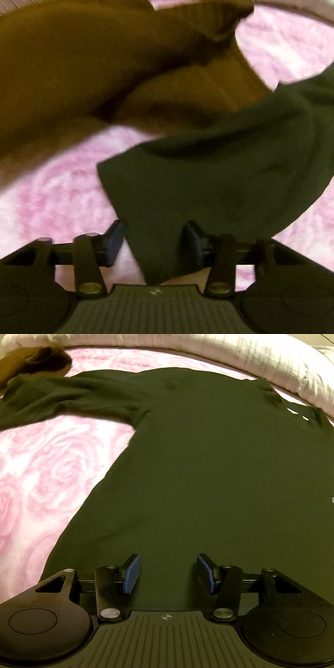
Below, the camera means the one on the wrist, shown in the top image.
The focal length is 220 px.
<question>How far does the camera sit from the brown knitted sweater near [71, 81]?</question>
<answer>Approximately 13.2 cm.</answer>
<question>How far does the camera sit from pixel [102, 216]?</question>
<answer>Approximately 15.1 cm.</answer>
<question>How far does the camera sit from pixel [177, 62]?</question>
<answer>Approximately 17.0 cm.</answer>
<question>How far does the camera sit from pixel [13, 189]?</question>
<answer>Approximately 15.1 cm.</answer>
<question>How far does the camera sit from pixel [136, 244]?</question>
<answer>Approximately 14.2 cm.</answer>
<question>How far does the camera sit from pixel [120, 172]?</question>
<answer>Approximately 15.4 cm.</answer>
